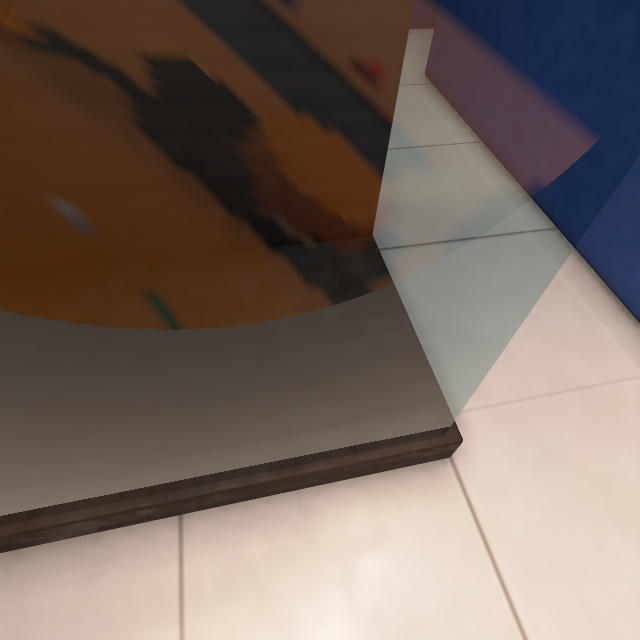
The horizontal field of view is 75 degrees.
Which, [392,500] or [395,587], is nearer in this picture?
[395,587]

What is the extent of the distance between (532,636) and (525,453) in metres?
0.175

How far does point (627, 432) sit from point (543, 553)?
19.7cm

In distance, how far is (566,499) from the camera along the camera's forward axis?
1.471 ft

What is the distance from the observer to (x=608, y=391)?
21.03 inches

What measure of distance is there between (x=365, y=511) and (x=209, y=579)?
0.538 ft

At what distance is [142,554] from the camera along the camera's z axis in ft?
1.314

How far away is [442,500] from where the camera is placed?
0.443 metres

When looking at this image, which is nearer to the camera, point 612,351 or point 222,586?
point 222,586

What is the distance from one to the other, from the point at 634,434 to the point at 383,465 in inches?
12.56

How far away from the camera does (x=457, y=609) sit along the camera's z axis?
38.3cm

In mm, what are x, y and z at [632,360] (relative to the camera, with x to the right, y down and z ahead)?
(428, 56, 566)

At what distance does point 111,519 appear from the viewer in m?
0.386

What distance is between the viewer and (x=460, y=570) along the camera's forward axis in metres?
0.403

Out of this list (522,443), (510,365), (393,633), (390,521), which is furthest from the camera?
(510,365)

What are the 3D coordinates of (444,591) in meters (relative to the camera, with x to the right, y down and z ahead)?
(0.118, 0.257, 0.392)

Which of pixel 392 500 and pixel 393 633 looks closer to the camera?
pixel 393 633

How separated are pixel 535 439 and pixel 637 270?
30.9cm

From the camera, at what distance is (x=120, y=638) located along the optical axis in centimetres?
36.1

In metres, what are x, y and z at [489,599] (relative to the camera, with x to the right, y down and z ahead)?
(0.160, 0.263, 0.389)

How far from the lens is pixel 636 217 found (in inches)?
22.92

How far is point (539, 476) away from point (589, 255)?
0.398m

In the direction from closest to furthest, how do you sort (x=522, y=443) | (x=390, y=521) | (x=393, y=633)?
(x=393, y=633) < (x=390, y=521) < (x=522, y=443)
